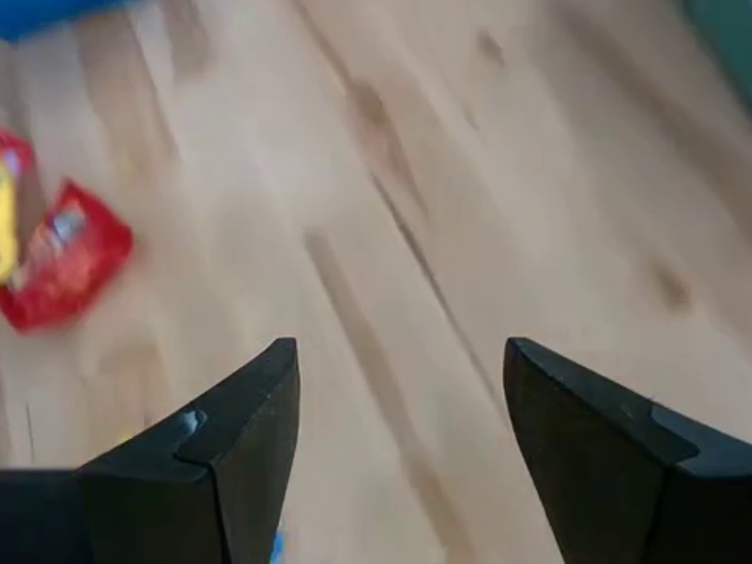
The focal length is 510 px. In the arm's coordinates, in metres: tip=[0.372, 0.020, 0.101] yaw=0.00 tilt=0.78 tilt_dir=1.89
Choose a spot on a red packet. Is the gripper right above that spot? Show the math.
Red packet: pixel (82, 237)
Spot straight below the gripper: (473, 416)
Gap right in the picture ~ -0.193 m
Gap up in the picture ~ 0.094 m
Picture right, in the arm's axes = (cos(yaw), sin(yaw)) = (cos(0.00), sin(0.00)) = (1.000, 0.000)
Picture up, in the arm's axes = (-sin(yaw), cos(yaw)) = (0.000, 1.000)
Move = gap right * picture right + gap up * picture up = -0.193 * (1.000, 0.000) + 0.094 * (0.000, 1.000) = (-0.193, 0.094) m
New position = tip + move = (0.372, 0.020) + (-0.193, 0.094) = (0.179, 0.114) m
Length of the move = sqrt((-0.193)**2 + 0.094**2) = 0.215 m
Lined up (within 0.02 m)? 0.215 >= 0.02, so no
